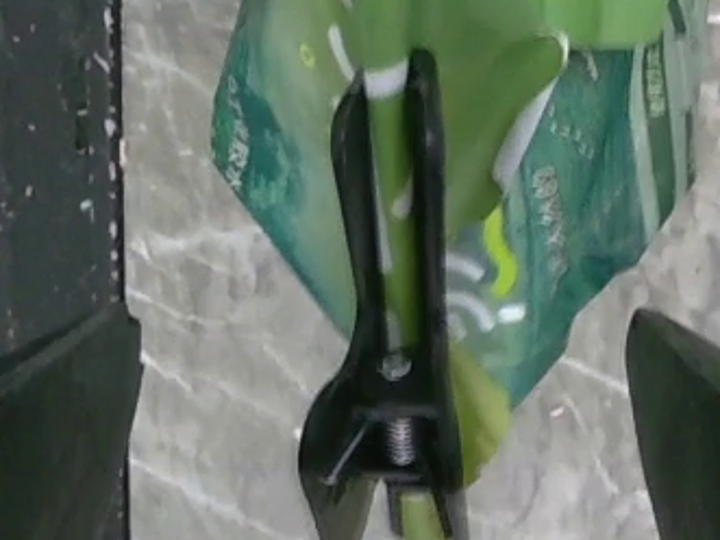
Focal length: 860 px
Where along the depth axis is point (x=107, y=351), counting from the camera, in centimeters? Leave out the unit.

13.3

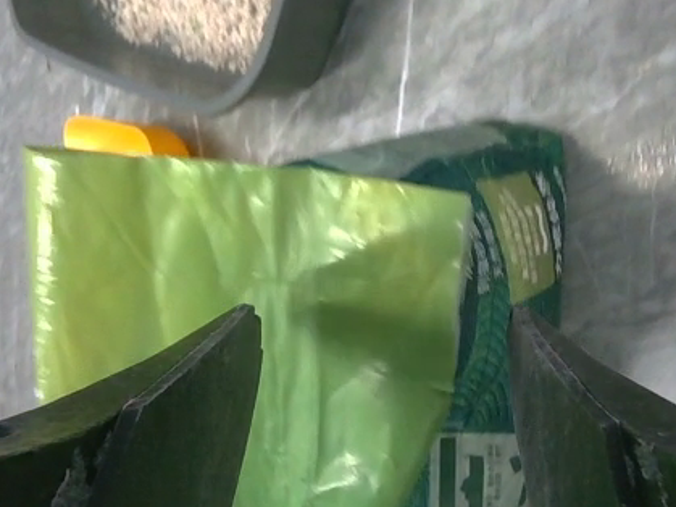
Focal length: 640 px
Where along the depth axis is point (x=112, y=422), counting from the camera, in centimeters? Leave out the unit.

8.3

